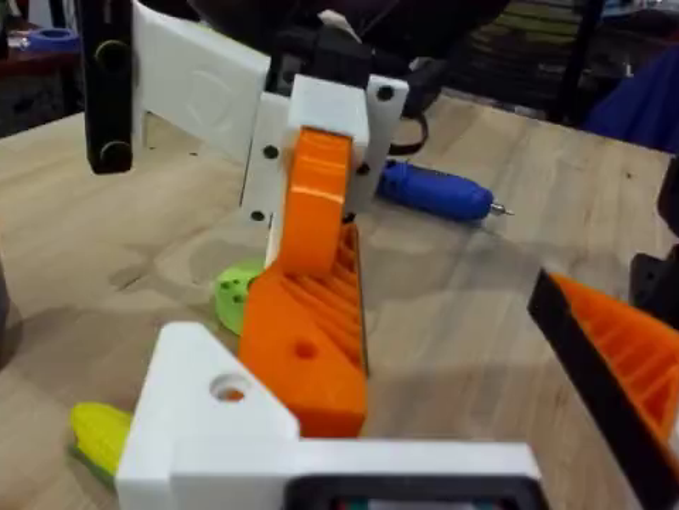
the surface at (531,387) distance from viewpoint: 390 mm.
yellow vegetable pixel: (102,434)
